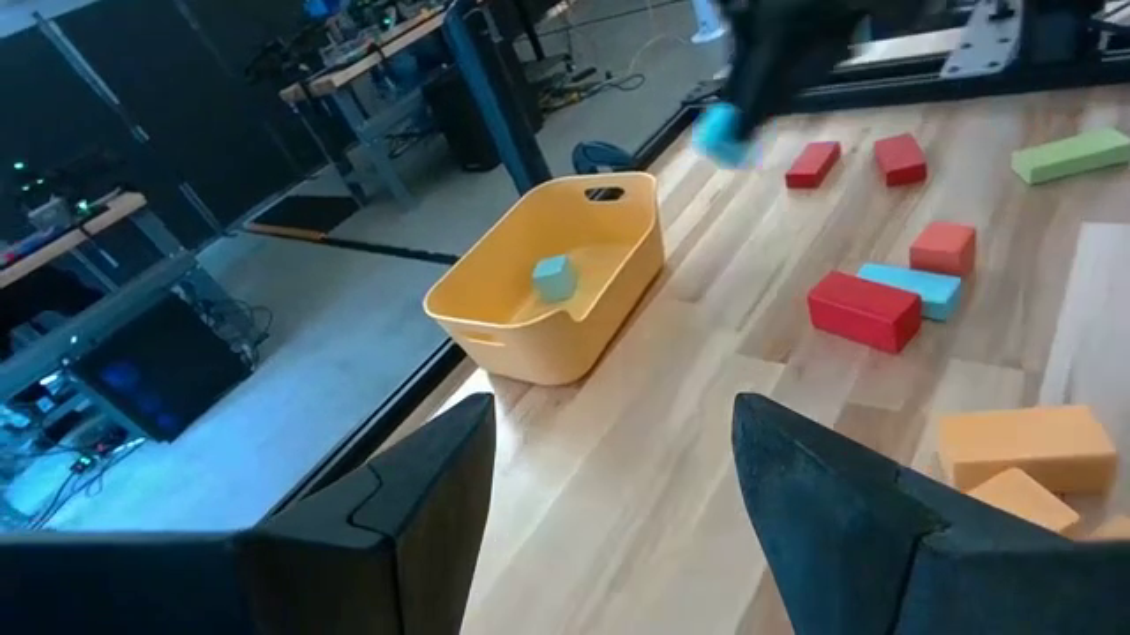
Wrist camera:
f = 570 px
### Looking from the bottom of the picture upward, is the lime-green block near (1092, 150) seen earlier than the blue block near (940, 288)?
no

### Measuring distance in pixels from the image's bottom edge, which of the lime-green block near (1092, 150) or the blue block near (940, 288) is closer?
the blue block

